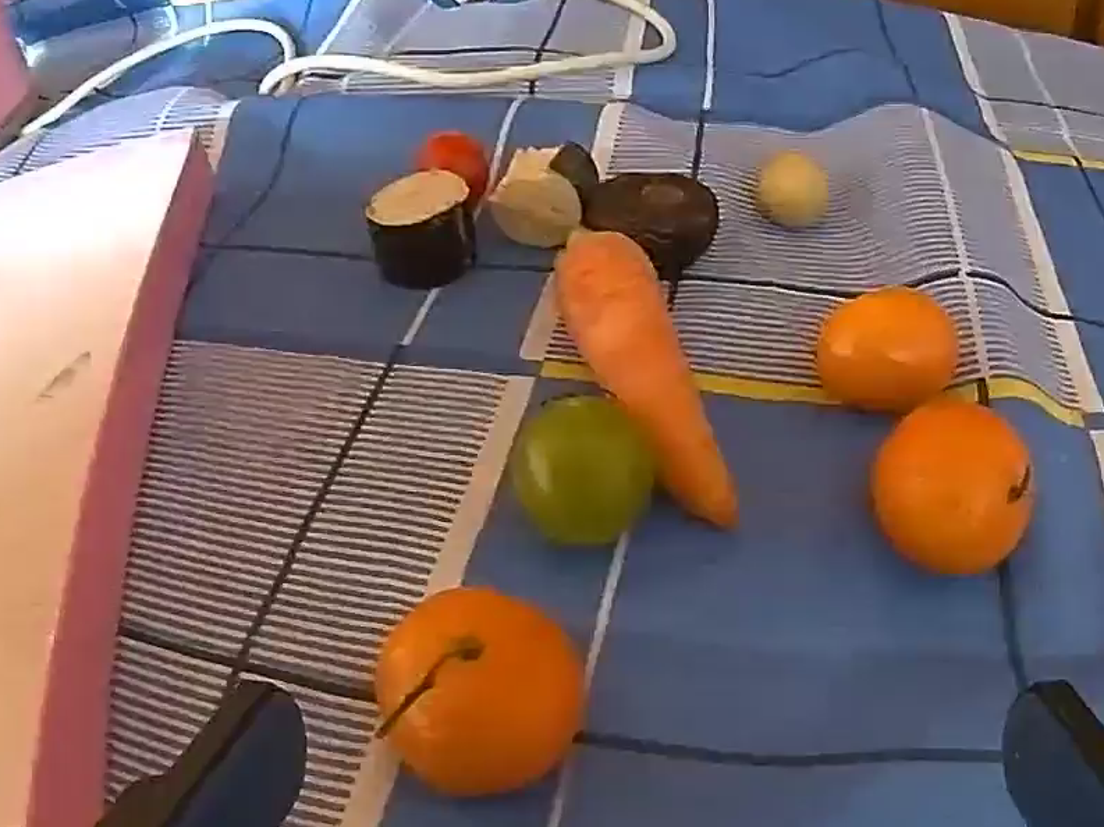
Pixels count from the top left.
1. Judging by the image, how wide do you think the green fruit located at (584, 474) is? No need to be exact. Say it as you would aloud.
Three centimetres
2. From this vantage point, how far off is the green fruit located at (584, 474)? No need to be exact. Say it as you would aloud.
Nineteen centimetres
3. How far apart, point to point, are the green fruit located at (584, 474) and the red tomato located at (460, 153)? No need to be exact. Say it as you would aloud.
Sixteen centimetres
